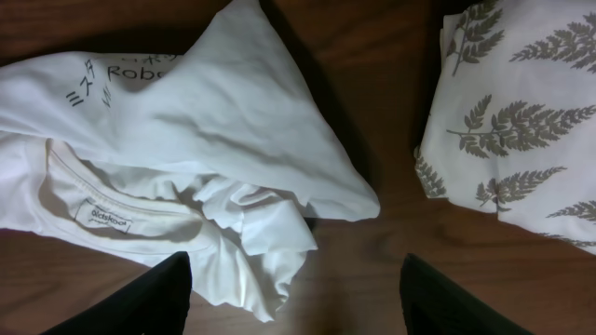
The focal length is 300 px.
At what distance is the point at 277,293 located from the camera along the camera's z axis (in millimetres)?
330

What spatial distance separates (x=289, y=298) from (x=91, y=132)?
10.27 inches

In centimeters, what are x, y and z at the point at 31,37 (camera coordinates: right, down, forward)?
(-22.2, -10.8, 25.2)

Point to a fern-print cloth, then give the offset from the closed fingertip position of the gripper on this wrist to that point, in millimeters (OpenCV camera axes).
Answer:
[521,112], offset (175, -76, 136)

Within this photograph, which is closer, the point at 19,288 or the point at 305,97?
the point at 305,97

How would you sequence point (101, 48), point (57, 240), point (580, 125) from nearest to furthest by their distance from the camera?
point (580, 125) → point (101, 48) → point (57, 240)

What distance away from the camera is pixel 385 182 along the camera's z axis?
12.35 inches

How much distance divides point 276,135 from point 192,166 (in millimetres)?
79

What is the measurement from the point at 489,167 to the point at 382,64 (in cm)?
13.1

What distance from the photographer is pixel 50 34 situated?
25.3 centimetres

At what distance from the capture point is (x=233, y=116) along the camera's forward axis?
242 millimetres

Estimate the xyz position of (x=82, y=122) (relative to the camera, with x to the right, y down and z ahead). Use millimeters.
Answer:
(-176, -36, 248)

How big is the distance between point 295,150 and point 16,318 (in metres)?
0.360

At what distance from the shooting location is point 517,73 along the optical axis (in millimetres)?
219

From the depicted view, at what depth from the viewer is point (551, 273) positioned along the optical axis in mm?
362

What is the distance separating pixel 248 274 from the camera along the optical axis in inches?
12.29

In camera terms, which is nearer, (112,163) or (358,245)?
(112,163)

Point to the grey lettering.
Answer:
(113, 78)

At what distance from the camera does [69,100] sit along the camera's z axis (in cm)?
24.3
